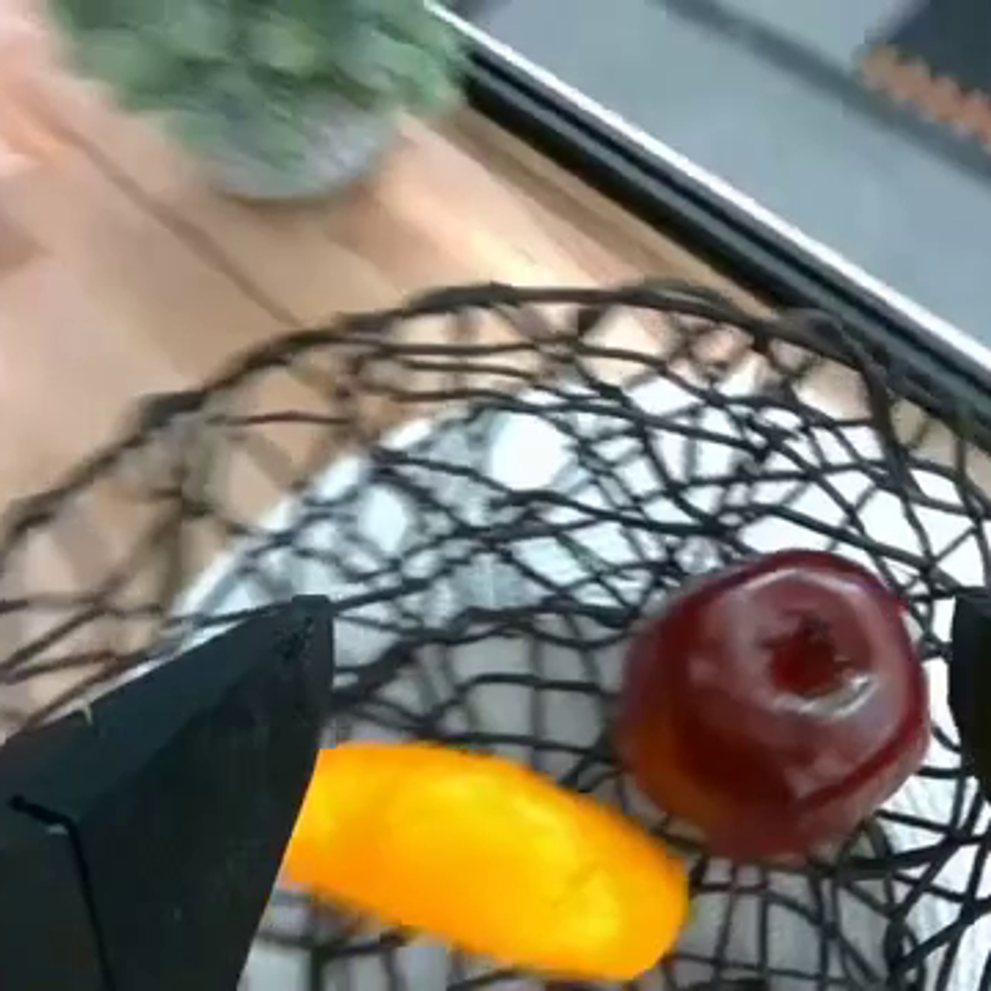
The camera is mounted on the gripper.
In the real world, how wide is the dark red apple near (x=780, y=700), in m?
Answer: Best guess: 0.081 m.
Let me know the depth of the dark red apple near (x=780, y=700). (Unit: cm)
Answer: Its depth is about 21.9 cm.
